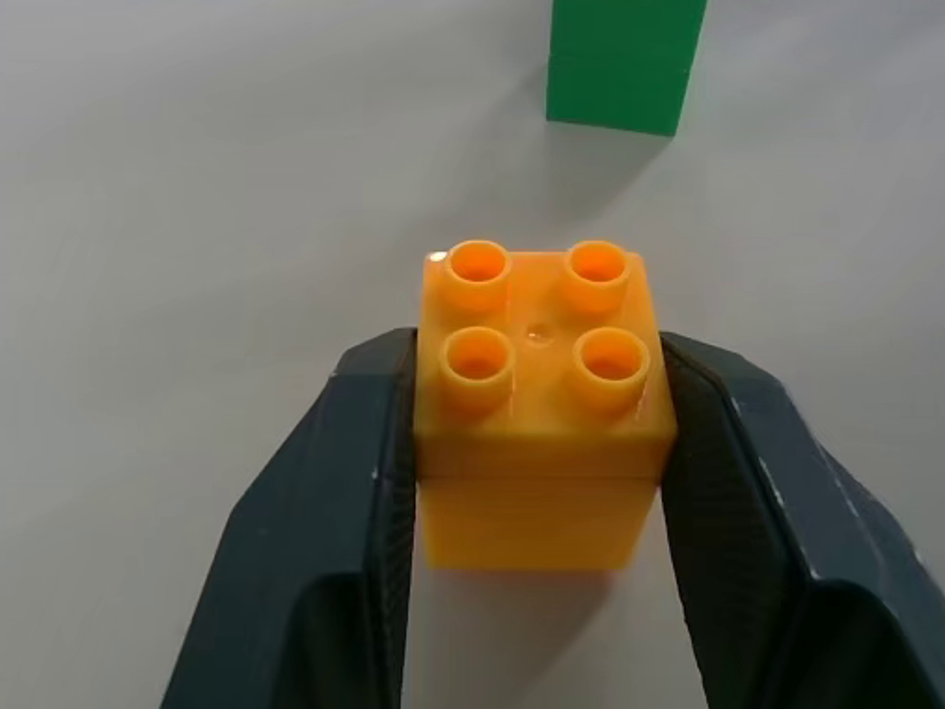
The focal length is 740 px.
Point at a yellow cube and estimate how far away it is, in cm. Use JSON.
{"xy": [539, 413], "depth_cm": 8.5}
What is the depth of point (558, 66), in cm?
16.6
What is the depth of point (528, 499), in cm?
9.4
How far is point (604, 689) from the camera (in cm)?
9.0
